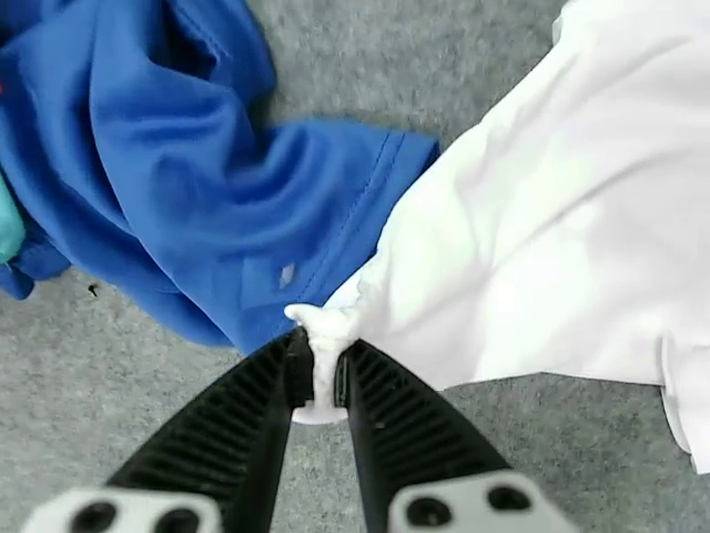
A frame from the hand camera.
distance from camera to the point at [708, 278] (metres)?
About 0.20 metres
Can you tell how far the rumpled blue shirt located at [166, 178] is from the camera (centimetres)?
About 18 centimetres
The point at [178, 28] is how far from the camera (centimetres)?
About 17 centimetres
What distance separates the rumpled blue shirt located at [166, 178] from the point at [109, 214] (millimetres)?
About 36 millimetres
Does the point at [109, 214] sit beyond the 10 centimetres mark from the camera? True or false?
True
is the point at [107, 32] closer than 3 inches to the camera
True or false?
False
